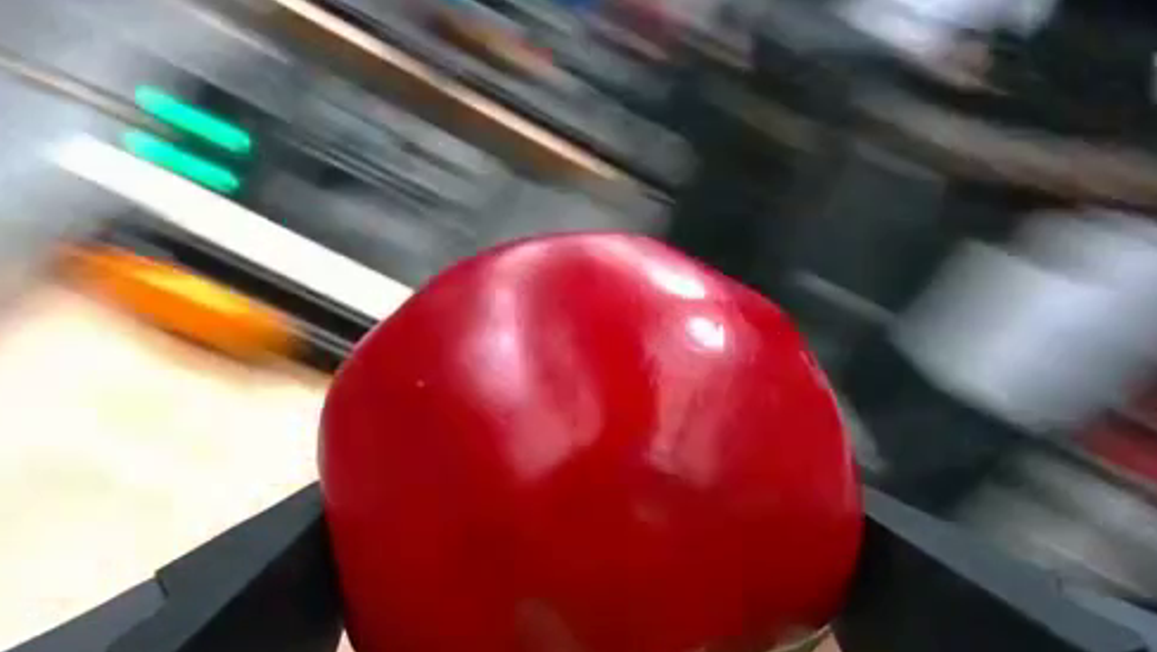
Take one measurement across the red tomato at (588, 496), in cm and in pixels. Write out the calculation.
Physical size ~ 6.0 cm
Endpoints: (343, 590), (835, 403)
Size in pixels = sqrt((835 - 343)**2 + (590 - 403)**2) = 526 px
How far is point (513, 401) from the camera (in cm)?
7.8
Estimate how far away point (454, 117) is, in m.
1.46
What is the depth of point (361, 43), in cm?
141.2
